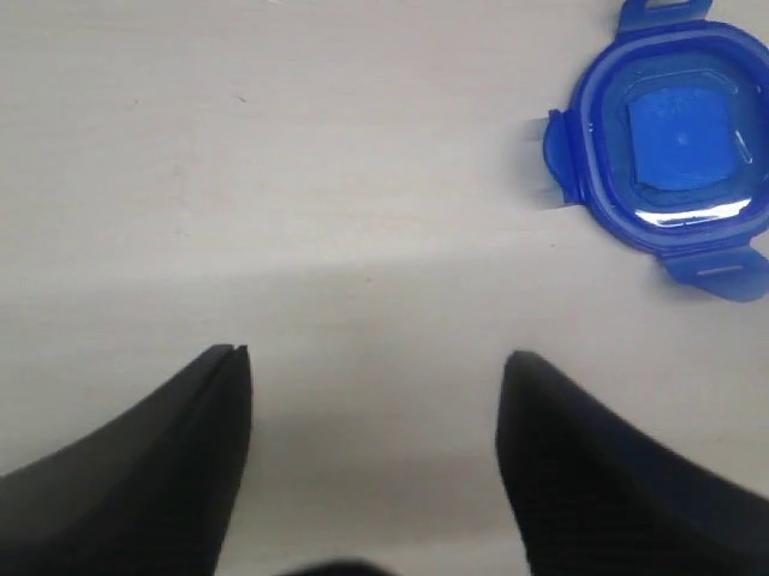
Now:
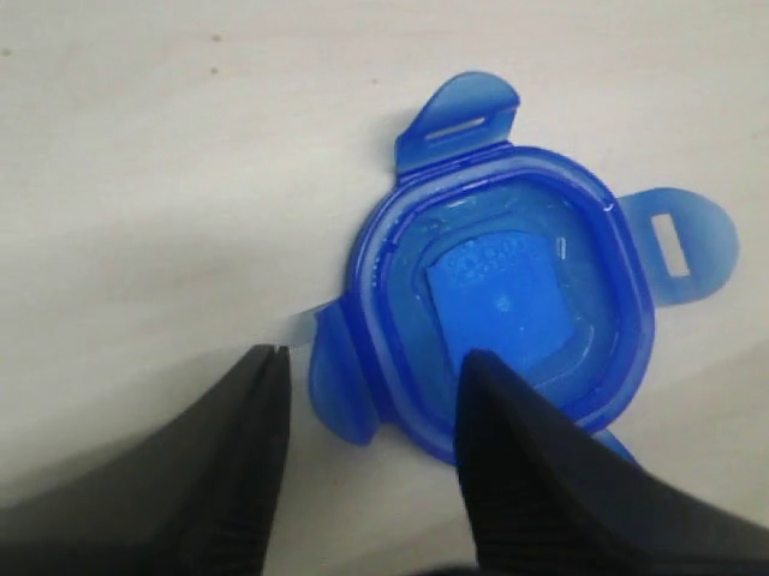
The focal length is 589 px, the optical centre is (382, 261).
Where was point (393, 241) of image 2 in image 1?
[608, 79]
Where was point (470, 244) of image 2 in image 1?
[664, 91]
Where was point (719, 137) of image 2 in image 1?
out of view
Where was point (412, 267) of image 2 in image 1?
[618, 100]
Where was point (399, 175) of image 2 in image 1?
[618, 34]
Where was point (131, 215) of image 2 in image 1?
[439, 38]
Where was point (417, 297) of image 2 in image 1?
[618, 121]
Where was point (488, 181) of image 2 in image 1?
[686, 45]
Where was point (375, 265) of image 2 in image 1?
[592, 93]
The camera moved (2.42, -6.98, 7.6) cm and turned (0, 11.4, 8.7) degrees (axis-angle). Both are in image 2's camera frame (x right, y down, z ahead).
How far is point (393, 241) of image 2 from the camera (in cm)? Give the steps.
Match in image 1: (608, 79)
Lens distortion: small
With the camera's turn undone = (608, 79) rotated by (0, -11.4, -8.7) degrees = (454, 66)
Shift in y = 66 - 241 = -175 px
Pixels from centre = 66 - 261 = -195 px
Depth = (focal length × move down - pixels from centre × move ahead) / shift = (589 × (-6.98) - (-195) × 7.6) / (-175) = (-4111.22 - (-1482)) / (-175) = -2629.22 / (-175) = 15.0 cm
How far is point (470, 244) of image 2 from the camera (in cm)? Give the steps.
Match in image 1: (664, 91)
Lens distortion: small
With the camera's turn undone = (664, 91) rotated by (0, -11.4, -8.7) degrees = (505, 73)
Shift in y = 73 - 244 = -171 px
Pixels from centre = 73 - 261 = -188 px
Depth = (focal length × move down - pixels from centre × move ahead) / shift = (589 × (-6.98) - (-188) × 7.6) / (-171) = (-4111.22 - (-1428.8)) / (-171) = -2682.42 / (-171) = 15.7 cm
